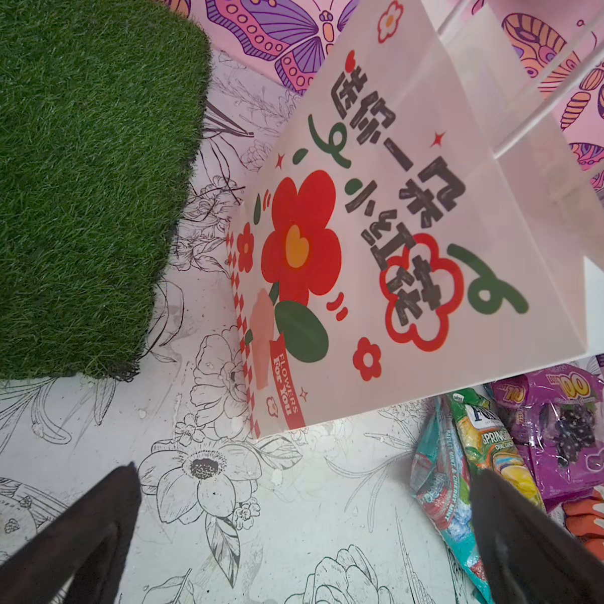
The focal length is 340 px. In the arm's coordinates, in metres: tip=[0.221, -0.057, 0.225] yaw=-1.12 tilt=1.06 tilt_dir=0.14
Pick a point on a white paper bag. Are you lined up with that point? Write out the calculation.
White paper bag: at (408, 361)
Spot straight below the gripper: (171, 493)
Error right in the picture ≈ 0.067 m
Error up in the picture ≈ 0.052 m
Picture right, in the arm's axes = (cos(yaw), sin(yaw)) = (cos(-1.12), sin(-1.12)) = (0.436, -0.900)
Picture up, in the arm's axes = (-sin(yaw), cos(yaw)) = (0.900, 0.436)
Move = error right × picture right + error up × picture up = 0.067 × (0.436, -0.900) + 0.052 × (0.900, 0.436) = (0.076, -0.038) m
Target = tip + move = (0.221, -0.057) + (0.076, -0.038) = (0.297, -0.095) m
Length of the move = √(0.076² + (-0.038)²) = 0.085 m
Lined up (within 0.02 m)? 0.085 ≥ 0.02, so no
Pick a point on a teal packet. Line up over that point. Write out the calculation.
Teal packet: at (434, 480)
Spot straight below the gripper: (171, 493)
Error right in the picture ≈ 0.252 m
Error up in the picture ≈ 0.011 m
Picture right, in the arm's axes = (cos(yaw), sin(yaw)) = (cos(-1.12), sin(-1.12)) = (0.436, -0.900)
Picture up, in the arm's axes = (-sin(yaw), cos(yaw)) = (0.900, 0.436)
Move = error right × picture right + error up × picture up = 0.252 × (0.436, -0.900) + 0.011 × (0.900, 0.436) = (0.120, -0.222) m
Target = tip + move = (0.221, -0.057) + (0.120, -0.222) = (0.341, -0.279) m
Length of the move = √(0.120² + (-0.222)²) = 0.252 m
Lined up to begin with (within 0.02 m)? 0.252 ≥ 0.02, so no
